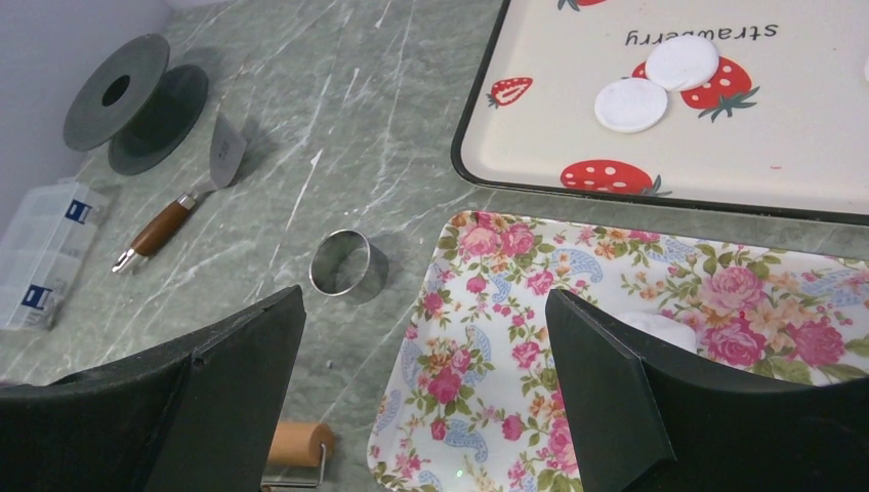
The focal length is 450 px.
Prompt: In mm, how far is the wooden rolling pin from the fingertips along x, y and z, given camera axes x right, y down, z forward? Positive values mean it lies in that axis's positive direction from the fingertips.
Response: [-107, 139, 186]

